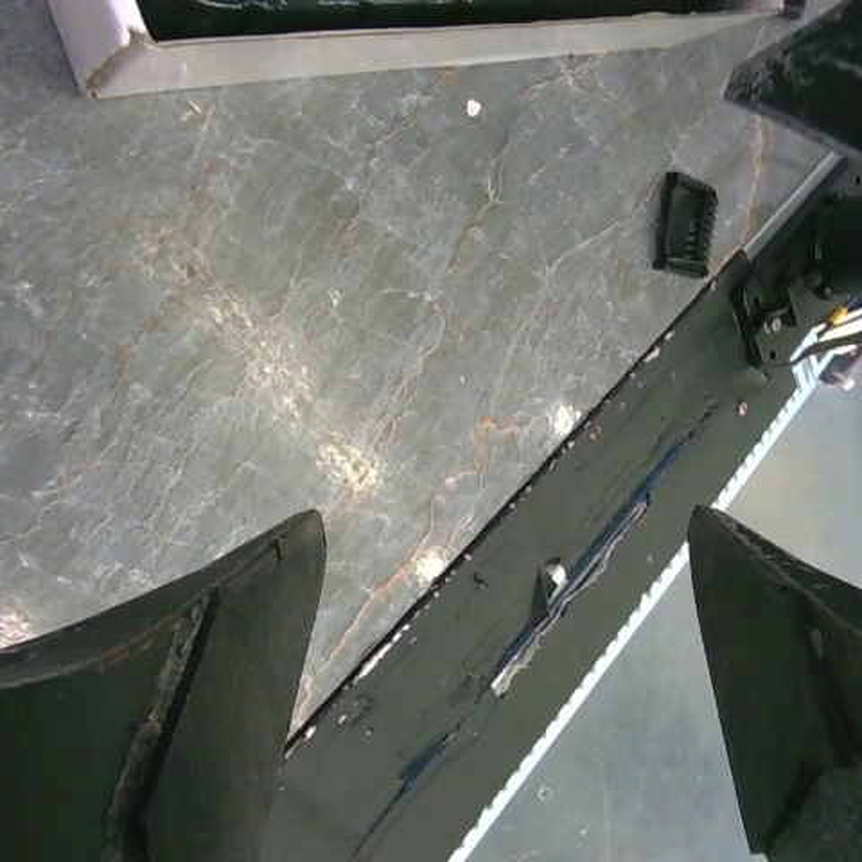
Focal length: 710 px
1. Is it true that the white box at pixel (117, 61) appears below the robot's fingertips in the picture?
no
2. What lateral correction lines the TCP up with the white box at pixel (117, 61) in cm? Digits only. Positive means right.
-9.3
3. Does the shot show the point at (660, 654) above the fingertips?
no
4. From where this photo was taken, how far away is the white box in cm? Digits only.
16.7
